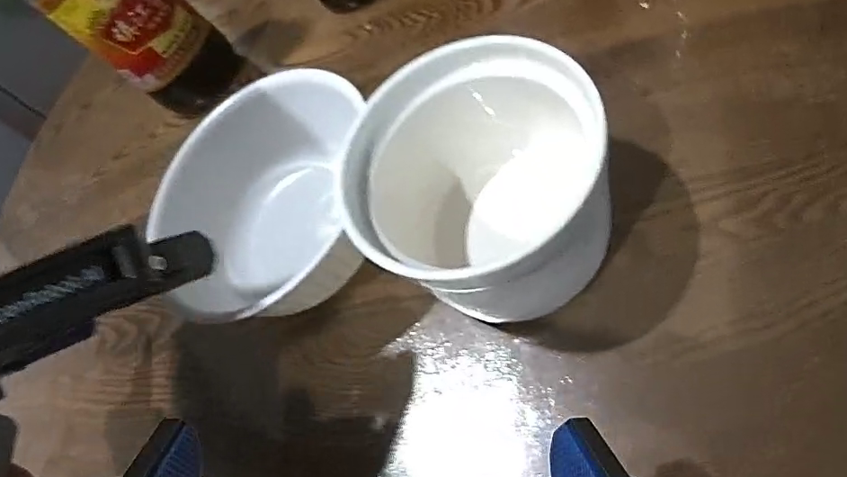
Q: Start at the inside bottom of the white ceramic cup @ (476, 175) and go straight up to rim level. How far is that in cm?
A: 6
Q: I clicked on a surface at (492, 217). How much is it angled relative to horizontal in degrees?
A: 4
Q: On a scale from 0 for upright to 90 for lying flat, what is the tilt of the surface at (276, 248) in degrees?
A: 81
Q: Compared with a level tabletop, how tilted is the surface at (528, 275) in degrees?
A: 83
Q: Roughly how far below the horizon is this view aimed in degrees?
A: 54
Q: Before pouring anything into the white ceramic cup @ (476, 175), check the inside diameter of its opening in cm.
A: 8
